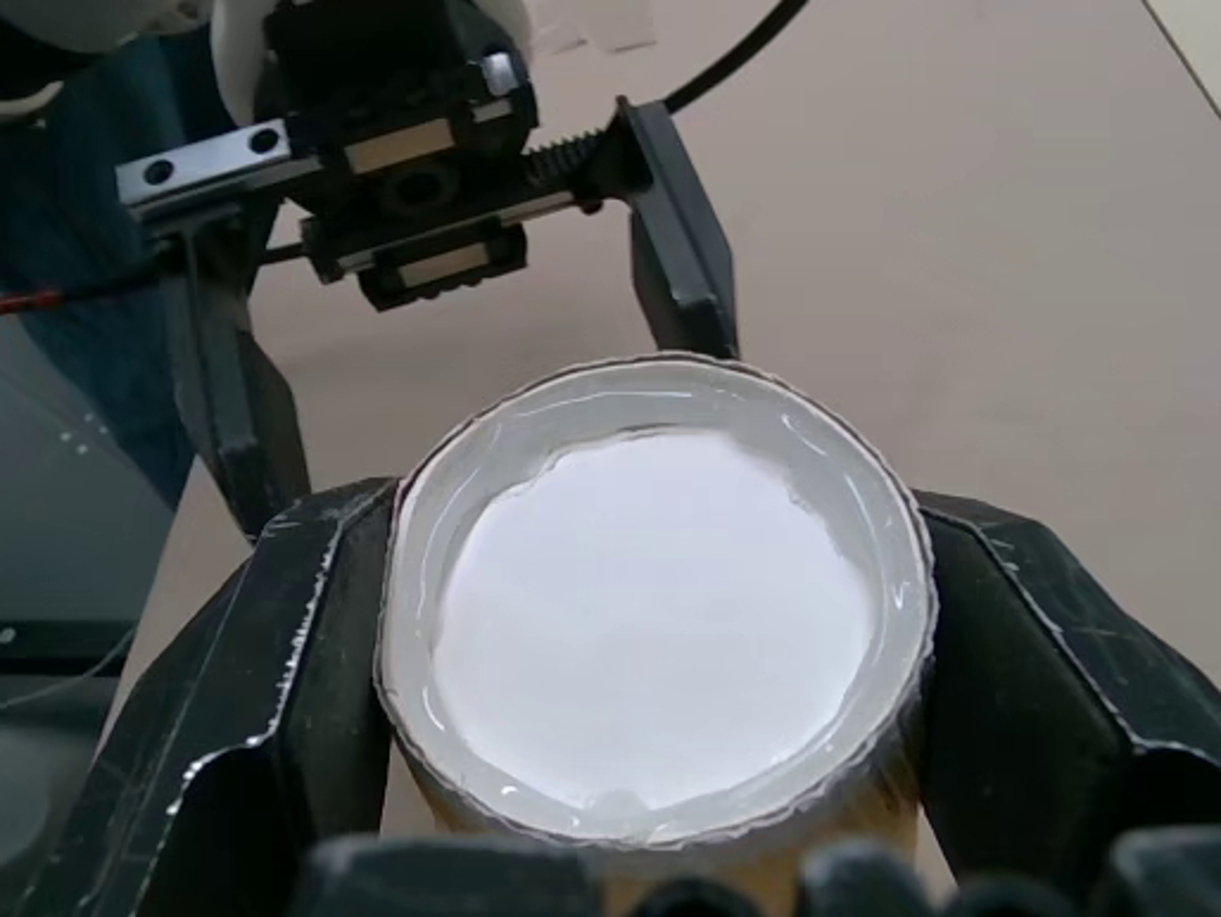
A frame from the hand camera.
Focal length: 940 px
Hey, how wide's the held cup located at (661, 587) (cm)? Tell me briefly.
The real-world width of the held cup located at (661, 587) is close to 4.9 cm.

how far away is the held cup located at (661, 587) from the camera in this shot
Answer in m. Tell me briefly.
From the viewpoint of this photo, the held cup located at (661, 587) is 0.089 m away.

